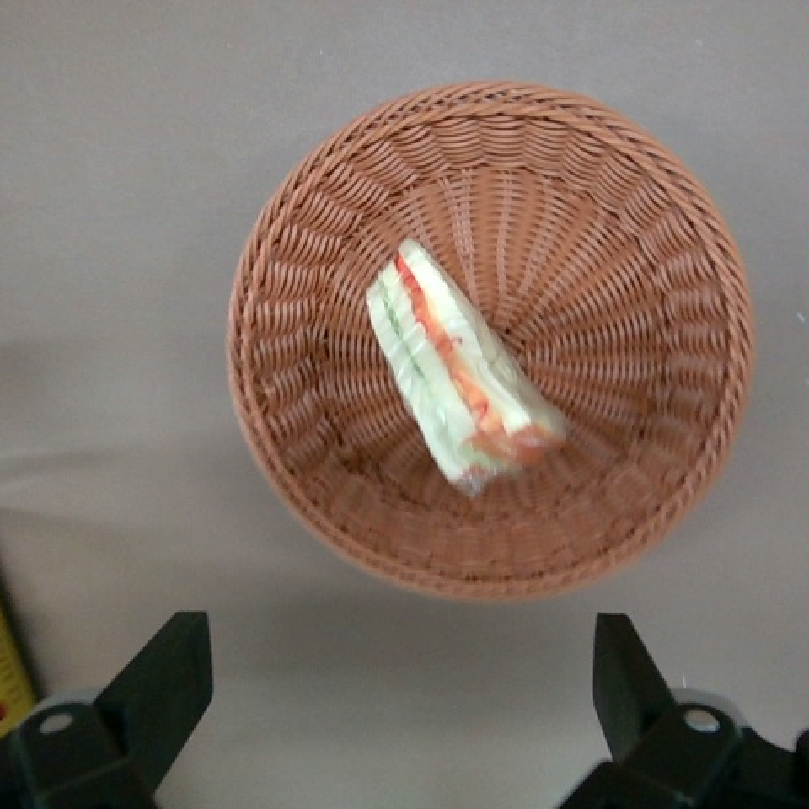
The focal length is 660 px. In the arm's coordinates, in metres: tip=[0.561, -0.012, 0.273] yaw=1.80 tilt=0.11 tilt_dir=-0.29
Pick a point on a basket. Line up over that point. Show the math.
Basket: pixel (592, 251)
Where the gripper would land: (445, 445)
Offset right in the picture ≈ 0.081 m
Offset up in the picture ≈ 0.084 m
Picture right, in the arm's axes = (cos(yaw), sin(yaw)) = (cos(1.80), sin(1.80)) = (-0.227, 0.974)
Picture up, in the arm's axes = (-sin(yaw), cos(yaw)) = (-0.974, -0.227)
Move = offset right × picture right + offset up × picture up = 0.081 × (-0.227, 0.974) + 0.084 × (-0.974, -0.227) = (-0.100, 0.060) m
New position = tip + move = (0.561, -0.012) + (-0.100, 0.060) = (0.461, 0.048) m
Distance to move = √((-0.100)² + 0.060²) = 0.117 m
Already lined up (within 0.02 m)? 0.117 ≥ 0.02, so no
